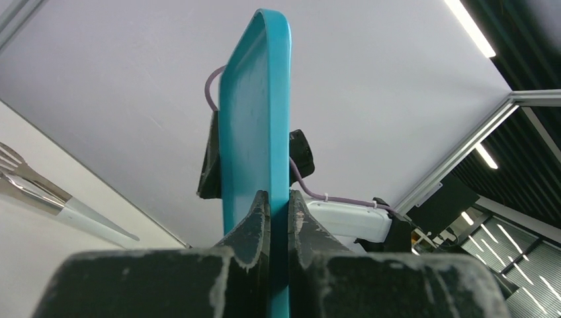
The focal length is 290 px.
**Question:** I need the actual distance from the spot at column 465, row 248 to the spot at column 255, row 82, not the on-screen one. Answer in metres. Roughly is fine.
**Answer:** The distance is about 4.38 m.

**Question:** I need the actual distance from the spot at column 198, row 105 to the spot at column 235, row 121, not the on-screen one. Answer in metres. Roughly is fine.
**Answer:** The distance is about 0.54 m.

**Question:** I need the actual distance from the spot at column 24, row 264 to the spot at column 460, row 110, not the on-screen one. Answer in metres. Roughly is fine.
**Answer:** The distance is about 0.99 m.

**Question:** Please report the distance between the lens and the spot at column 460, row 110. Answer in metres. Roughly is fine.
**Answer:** Around 0.80 m.

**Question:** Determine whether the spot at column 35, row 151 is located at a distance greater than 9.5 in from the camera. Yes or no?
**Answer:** yes

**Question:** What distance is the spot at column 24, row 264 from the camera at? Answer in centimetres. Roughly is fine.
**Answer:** Around 39 cm.

